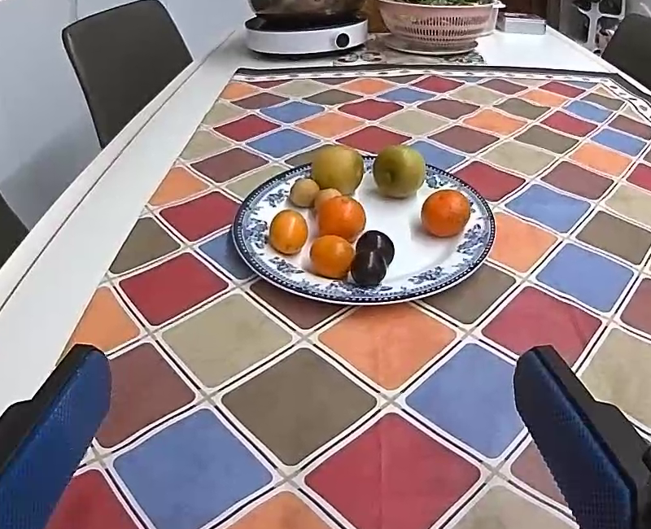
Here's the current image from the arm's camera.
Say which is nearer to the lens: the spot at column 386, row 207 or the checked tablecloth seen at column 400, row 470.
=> It looks like the checked tablecloth seen at column 400, row 470 is nearer.
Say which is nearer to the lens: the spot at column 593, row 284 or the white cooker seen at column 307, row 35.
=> It looks like the spot at column 593, row 284 is nearer.
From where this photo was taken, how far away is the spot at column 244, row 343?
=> About 33.1 centimeters from the camera.
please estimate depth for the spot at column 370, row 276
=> Somewhere near 35.1 centimeters.
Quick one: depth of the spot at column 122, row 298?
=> Roughly 37.1 centimeters from the viewpoint.
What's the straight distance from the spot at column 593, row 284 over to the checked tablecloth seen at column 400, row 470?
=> The distance is about 21.9 centimeters.
